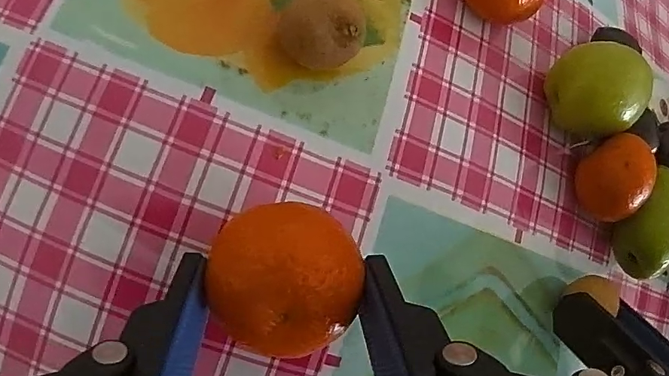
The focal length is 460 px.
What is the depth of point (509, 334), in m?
0.144
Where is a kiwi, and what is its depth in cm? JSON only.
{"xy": [322, 25], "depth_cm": 12.9}
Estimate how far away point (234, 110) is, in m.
0.141
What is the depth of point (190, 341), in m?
0.090
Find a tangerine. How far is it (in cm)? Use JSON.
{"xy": [285, 267], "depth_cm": 9.8}
